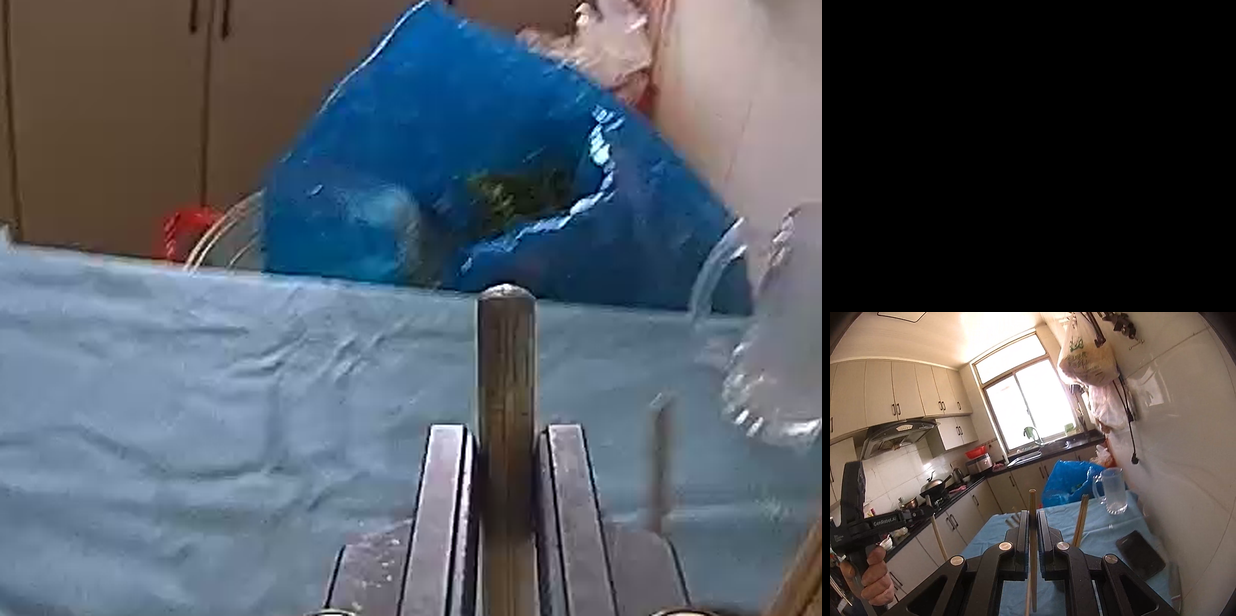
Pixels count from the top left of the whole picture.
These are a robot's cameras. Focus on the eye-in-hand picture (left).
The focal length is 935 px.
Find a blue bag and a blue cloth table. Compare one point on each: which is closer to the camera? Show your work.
Blue bag: pixel (487, 155), depth ~ 95.8 cm
Blue cloth table: pixel (32, 444), depth ~ 48.1 cm
Compare the depths: 48.1 < 95.8
Closer to the camera: blue cloth table
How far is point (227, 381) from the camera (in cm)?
56.9
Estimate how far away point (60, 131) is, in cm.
154.1
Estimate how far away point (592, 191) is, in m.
0.838
